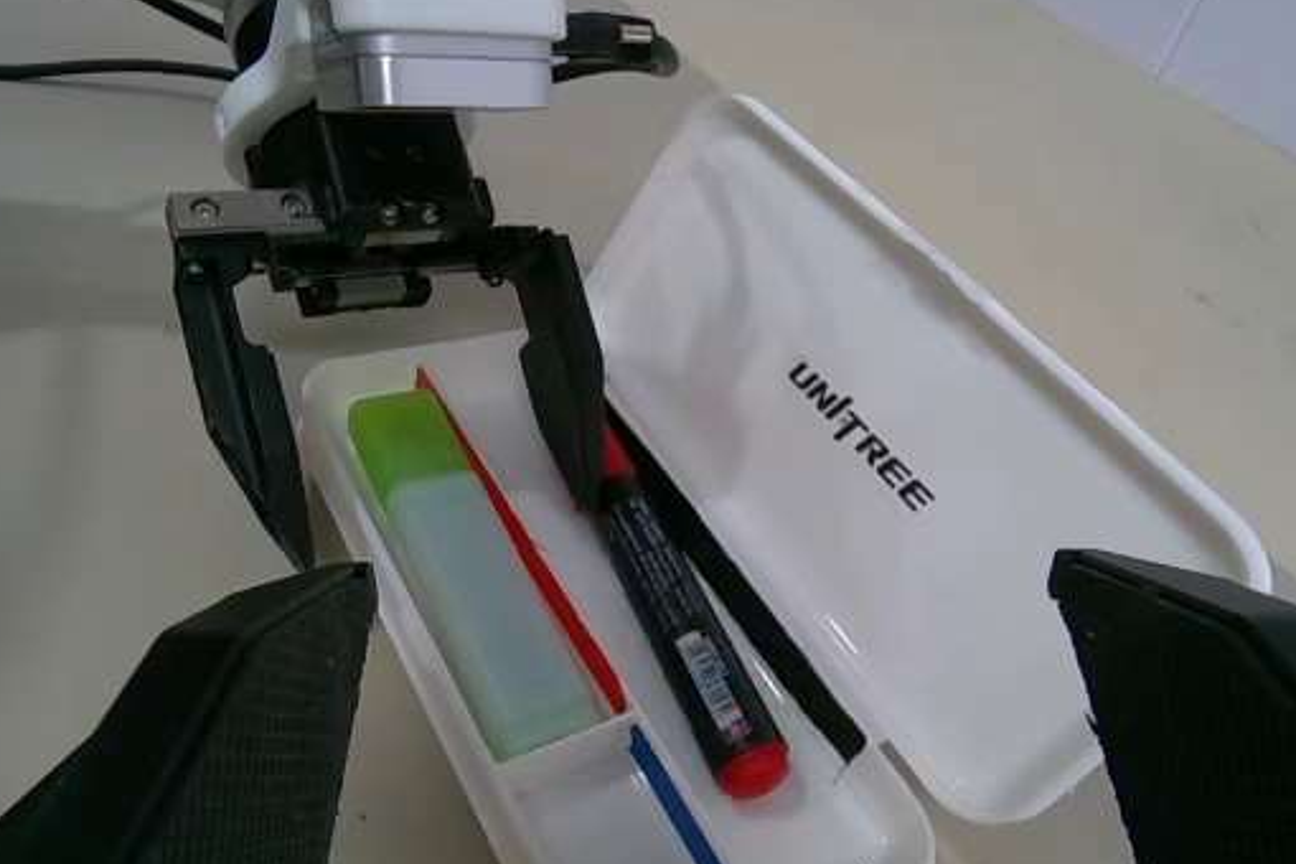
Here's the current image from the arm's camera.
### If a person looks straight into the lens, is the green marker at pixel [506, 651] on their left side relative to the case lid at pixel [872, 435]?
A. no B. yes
A

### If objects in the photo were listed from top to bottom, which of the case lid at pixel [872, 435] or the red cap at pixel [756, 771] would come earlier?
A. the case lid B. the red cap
A

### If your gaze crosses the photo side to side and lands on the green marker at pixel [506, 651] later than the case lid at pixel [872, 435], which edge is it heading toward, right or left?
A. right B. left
B

